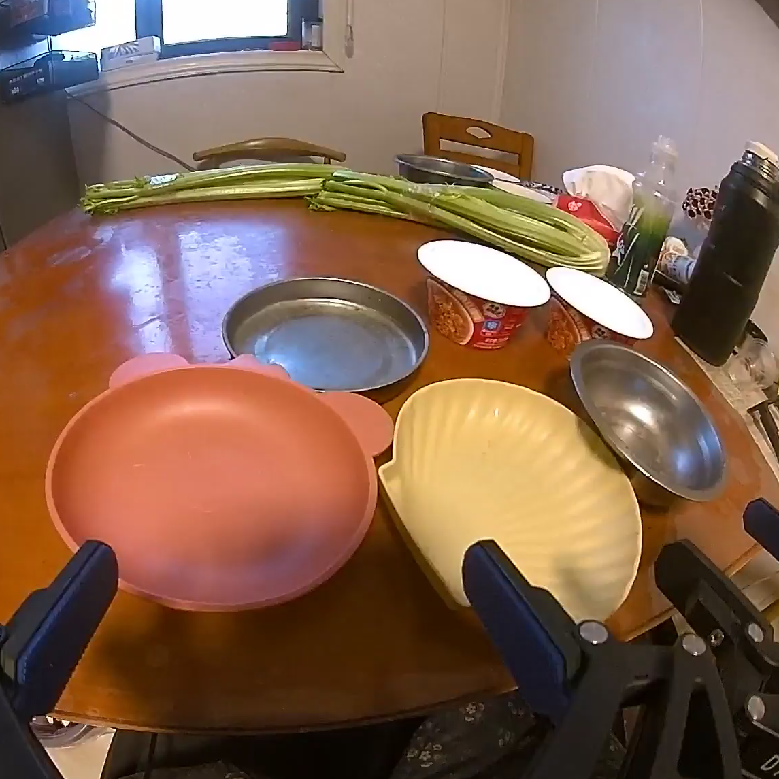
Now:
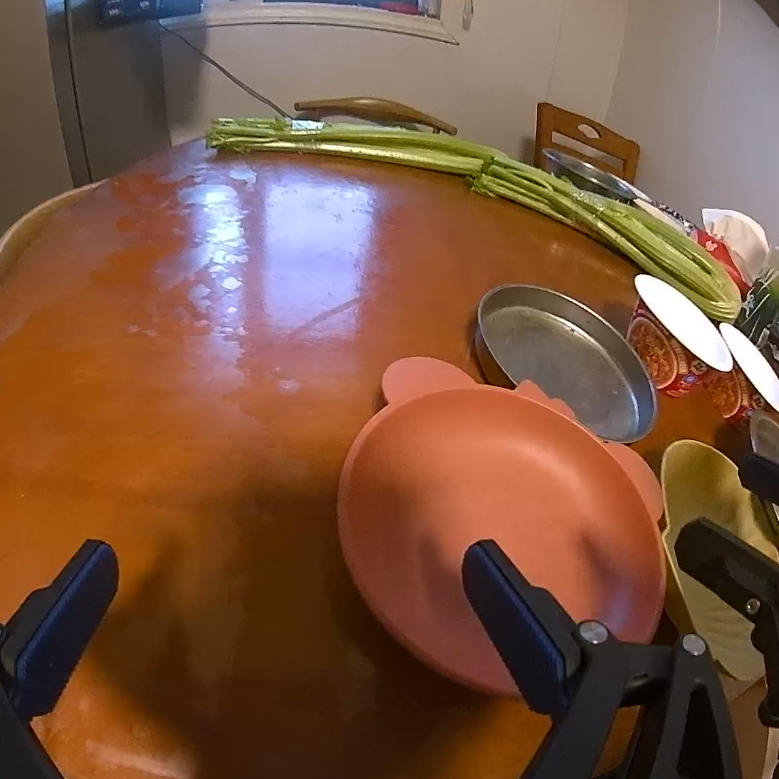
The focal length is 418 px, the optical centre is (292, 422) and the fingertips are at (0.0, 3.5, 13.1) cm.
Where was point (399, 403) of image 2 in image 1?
[105, 395]
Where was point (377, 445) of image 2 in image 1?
[81, 431]
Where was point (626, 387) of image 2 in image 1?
[409, 348]
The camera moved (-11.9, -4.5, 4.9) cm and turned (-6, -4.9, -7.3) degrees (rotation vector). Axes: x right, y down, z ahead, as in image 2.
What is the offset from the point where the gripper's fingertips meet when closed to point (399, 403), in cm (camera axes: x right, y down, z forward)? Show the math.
Match in image 1: (105, 395)
Lens distortion: small
Corrected for the turn = (105, 395) rotated by (6, 4.9, 7.3) degrees = (151, 331)
Parallax in x = 151 - 399 = -248 px
Pixels from centre = 151 - 292 = -141 px
Depth = (focal length * move right - pixels from centre * move ahead) / parallax = (418 * (-11.9) - (-141) * 4.9) / (-248) = (-4974.2 - (-690.9)) / (-248) = -4283.3 / (-248) = 17.3 cm
Right of the camera = (x - centre x) * depth / focal length = (399 - 292) * 17.3 / 418 = 4.4 cm
Down from the camera = (y - centre y) * depth / focal length = (403 - 422) * 17.3 / 418 = -0.8 cm
From the fingertips = (right, down, depth) - fingertips = (4.4, -0.8, 17.3) - (0.0, 3.5, 13.1) = (4.4, -4.3, 4.2) cm
Between the fingers? no
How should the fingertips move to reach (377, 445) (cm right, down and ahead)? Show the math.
Match in image 1: (81, 431)
Lens distortion: too large to triangulate
Depth ~ 16.2 cm
Right of the camera = (x - centre x) * depth / focal length = (377 - 292) * 16.2 / 418 = 3.3 cm
Down from the camera = (y - centre y) * depth / focal length = (445 - 422) * 16.2 / 418 = 0.9 cm
From the fingertips = (right, down, depth) - fingertips = (3.3, 0.9, 16.2) - (0.0, 3.5, 13.1) = (3.3, -2.6, 3.1) cm
Between the fingers? no
